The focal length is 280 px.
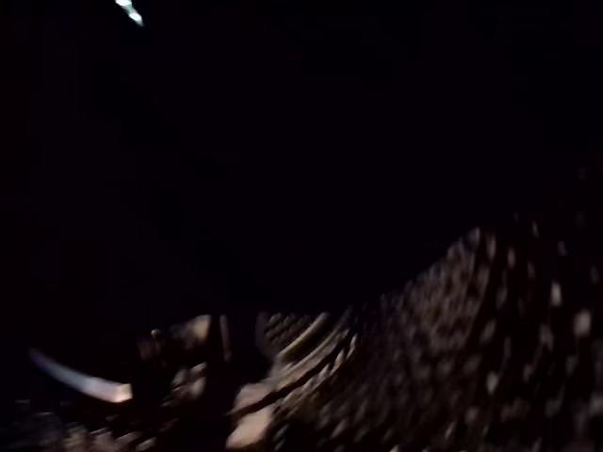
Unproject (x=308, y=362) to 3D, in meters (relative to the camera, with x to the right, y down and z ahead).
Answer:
(0.000, 0.026, 0.058)

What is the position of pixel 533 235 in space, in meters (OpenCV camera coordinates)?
(0.034, 0.000, 0.042)

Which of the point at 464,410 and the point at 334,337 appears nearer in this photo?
the point at 464,410

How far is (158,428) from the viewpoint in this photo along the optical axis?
0.175ft

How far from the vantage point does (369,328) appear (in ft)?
0.189

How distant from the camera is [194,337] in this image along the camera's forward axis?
0.066m

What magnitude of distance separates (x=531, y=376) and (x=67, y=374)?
81 mm

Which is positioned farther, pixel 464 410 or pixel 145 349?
pixel 145 349

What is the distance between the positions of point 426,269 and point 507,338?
0.019 metres

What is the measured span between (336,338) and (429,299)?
0.020 metres

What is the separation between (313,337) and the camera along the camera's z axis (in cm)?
6.1

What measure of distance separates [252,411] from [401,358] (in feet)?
0.096

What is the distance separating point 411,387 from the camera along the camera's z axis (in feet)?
0.148

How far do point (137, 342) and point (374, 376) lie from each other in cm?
5.4

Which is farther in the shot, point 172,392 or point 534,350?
point 172,392

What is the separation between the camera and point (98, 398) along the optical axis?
55 mm

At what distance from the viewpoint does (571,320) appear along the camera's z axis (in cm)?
3.4

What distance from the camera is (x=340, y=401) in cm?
4.9

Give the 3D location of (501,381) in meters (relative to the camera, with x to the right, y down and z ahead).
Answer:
(0.026, 0.019, 0.038)

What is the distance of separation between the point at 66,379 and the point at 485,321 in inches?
3.12

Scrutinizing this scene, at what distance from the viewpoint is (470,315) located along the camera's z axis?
4.6cm
